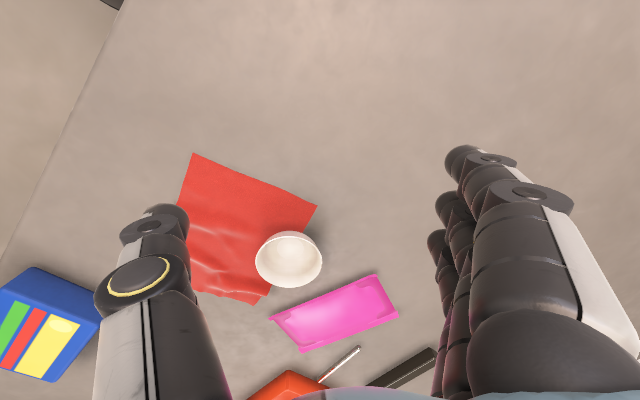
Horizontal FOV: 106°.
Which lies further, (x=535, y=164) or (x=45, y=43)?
(x=45, y=43)

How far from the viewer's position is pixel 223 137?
0.370 metres

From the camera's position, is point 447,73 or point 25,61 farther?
point 25,61

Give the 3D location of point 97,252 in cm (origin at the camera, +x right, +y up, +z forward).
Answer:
(-41.0, -9.7, 45.0)

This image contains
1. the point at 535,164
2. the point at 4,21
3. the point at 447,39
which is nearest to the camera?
the point at 447,39

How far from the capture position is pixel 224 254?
46.9 centimetres

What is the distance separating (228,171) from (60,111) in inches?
50.91

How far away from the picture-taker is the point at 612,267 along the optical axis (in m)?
0.552

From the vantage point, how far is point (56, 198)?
0.398 m

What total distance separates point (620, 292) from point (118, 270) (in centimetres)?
97.1

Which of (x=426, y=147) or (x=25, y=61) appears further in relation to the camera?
(x=25, y=61)

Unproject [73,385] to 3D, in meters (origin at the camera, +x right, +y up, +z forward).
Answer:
(-0.636, -0.479, 0.630)

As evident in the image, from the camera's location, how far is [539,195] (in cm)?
8.1

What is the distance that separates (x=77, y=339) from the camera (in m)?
0.466

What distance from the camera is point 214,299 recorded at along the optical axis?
0.522 m

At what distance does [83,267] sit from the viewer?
0.463 m

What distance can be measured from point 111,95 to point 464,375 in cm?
46.4

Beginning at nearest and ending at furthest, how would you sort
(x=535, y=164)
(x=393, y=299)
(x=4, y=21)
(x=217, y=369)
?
(x=217, y=369)
(x=535, y=164)
(x=393, y=299)
(x=4, y=21)

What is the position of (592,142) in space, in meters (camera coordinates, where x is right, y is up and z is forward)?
(0.458, 0.097, 0.411)

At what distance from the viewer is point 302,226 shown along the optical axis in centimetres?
45.0

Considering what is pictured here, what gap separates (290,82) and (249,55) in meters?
0.062

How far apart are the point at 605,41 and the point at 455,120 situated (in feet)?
0.712

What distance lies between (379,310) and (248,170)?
0.427 meters
